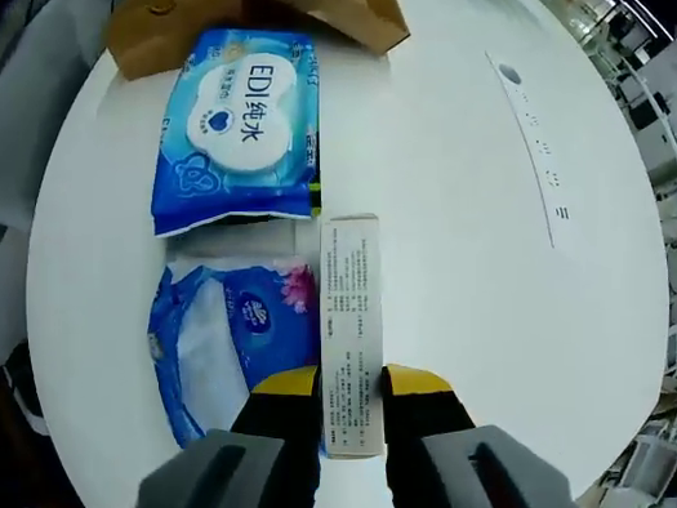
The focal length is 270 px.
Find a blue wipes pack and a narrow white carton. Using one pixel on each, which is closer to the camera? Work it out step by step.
Blue wipes pack: at (241, 125), depth ≈ 15.5 cm
Narrow white carton: at (352, 317), depth ≈ 12.2 cm
Comparison: 12.2 < 15.5
Closer: narrow white carton
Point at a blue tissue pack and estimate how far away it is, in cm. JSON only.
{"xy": [214, 343], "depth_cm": 11.0}
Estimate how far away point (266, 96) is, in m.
0.163
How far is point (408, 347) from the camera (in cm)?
18.5
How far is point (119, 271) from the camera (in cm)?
15.5
